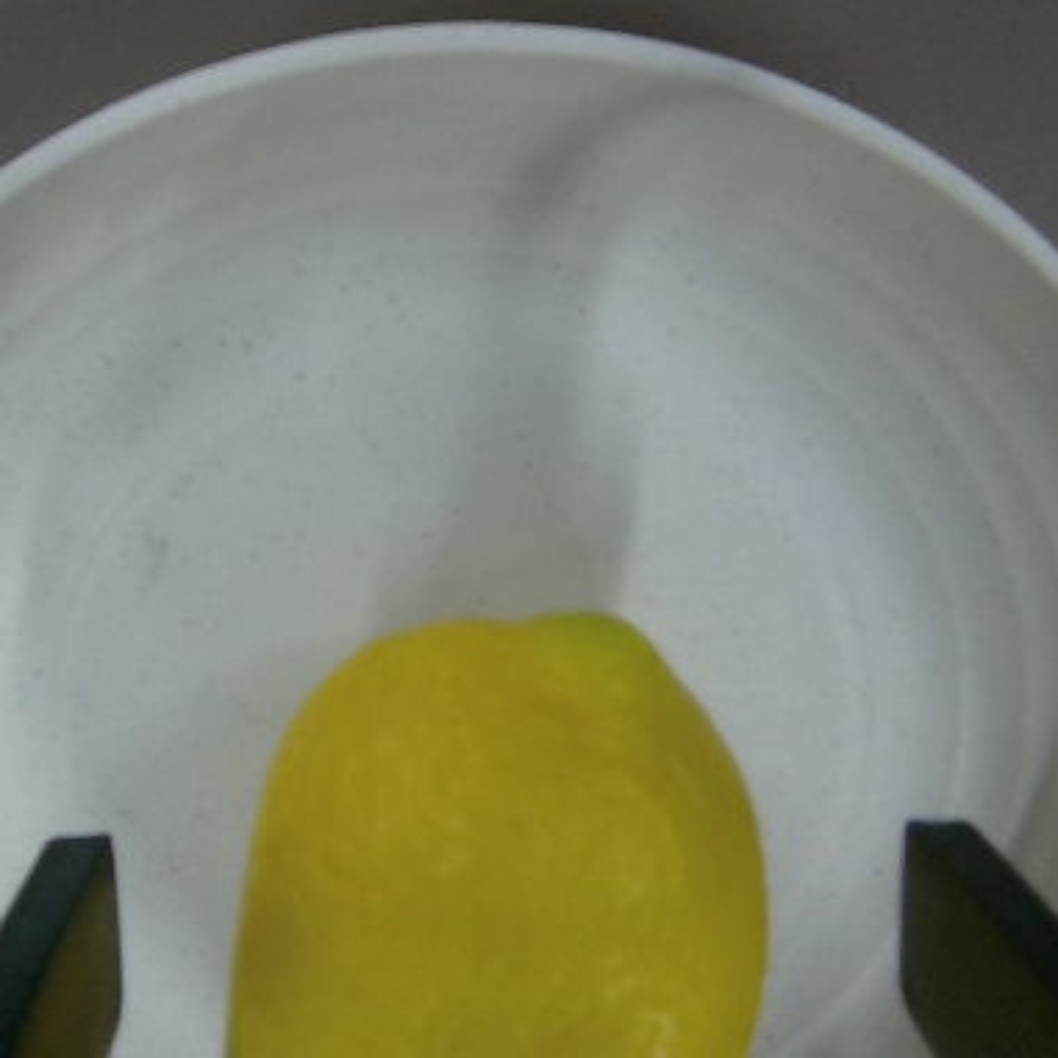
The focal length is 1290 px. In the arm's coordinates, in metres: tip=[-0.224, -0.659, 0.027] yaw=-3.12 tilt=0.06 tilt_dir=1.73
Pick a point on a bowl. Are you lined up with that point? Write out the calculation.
Bowl: pixel (365, 334)
Where the gripper would land: (500, 856)
Gap right in the image ≈ -0.015 m
Gap up in the image ≈ 0.063 m
Image right, in the arm's axes = (cos(yaw), sin(yaw)) = (cos(-3.12), sin(-3.12)) = (-1.000, -0.022)
Image up, in the arm's axes = (-sin(yaw), cos(yaw)) = (0.022, -1.000)
Move = gap right · image right + gap up · image up = -0.015 · (-1.000, -0.022) + 0.063 · (0.022, -1.000) = (0.016, -0.063) m
Target = tip + move = (-0.224, -0.659) + (0.016, -0.063) = (-0.208, -0.722) m
Length of the move = √(0.016² + (-0.063)²) = 0.065 m
Lined up (within 0.02 m)? 0.065 ≥ 0.02, so no
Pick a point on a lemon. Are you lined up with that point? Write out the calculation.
Lemon: pixel (506, 862)
Where the gripper would land: (500, 856)
Gap right in the image ≈ -0.001 m
Gap up in the image ≈ 0.016 m
Image right, in the arm's axes = (cos(yaw), sin(yaw)) = (cos(-3.12), sin(-3.12)) = (-1.000, -0.022)
Image up, in the arm's axes = (-sin(yaw), cos(yaw)) = (0.022, -1.000)
Move = gap right · image right + gap up · image up = -0.001 · (-1.000, -0.022) + 0.016 · (0.022, -1.000) = (0.001, -0.016) m
Target = tip + move = (-0.224, -0.659) + (0.001, -0.016) = (-0.223, -0.675) m
Length of the move = √(0.001² + (-0.016)²) = 0.016 m
Lined up (within 0.02 m)? 0.016 < 0.02, so yes
